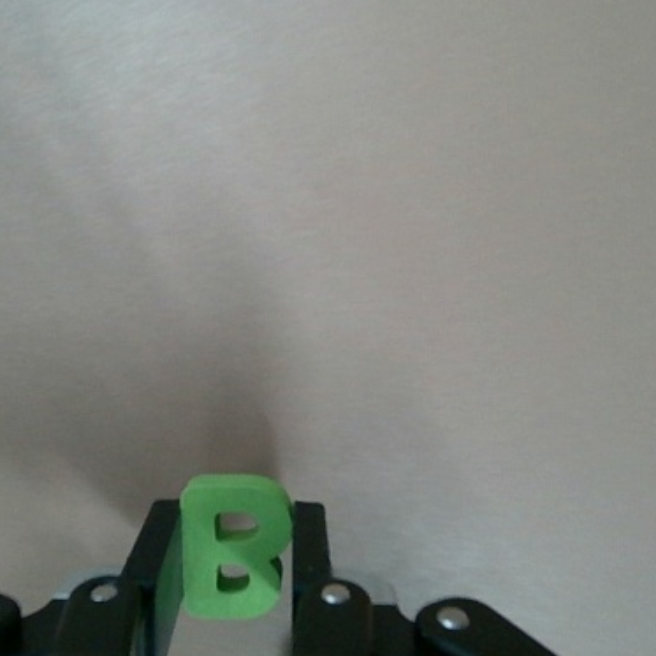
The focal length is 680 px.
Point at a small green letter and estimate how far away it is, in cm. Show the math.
Location: (222, 570)
Endpoints: (236, 475), (236, 618)
Apparent span = 618 − 475 = 143 px
True span ≈ 3.2 cm
Distance = focal length × true span / apparent span = 680 × 3.2 / 143 = 15.2 cm
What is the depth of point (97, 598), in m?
0.116
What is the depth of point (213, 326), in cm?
16.7
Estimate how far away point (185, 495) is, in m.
0.145
